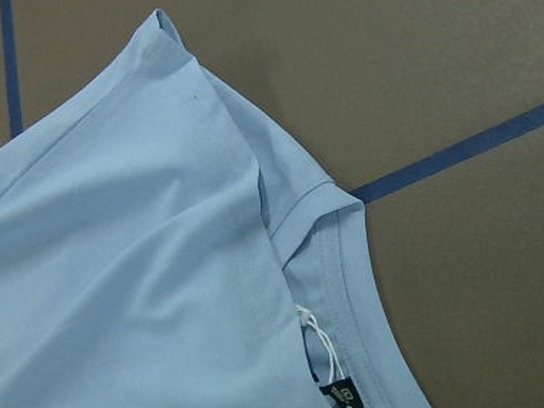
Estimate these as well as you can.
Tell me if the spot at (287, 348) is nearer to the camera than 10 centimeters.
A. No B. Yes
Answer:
A.
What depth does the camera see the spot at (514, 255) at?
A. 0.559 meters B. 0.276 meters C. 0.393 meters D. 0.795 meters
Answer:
B.
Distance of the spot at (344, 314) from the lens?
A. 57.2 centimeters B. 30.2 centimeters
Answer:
B.
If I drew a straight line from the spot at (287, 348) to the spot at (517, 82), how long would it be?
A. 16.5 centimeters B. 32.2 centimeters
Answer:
A.
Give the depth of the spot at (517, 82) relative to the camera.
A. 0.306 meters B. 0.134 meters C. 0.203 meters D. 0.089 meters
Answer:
A.
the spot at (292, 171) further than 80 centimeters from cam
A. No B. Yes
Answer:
A.
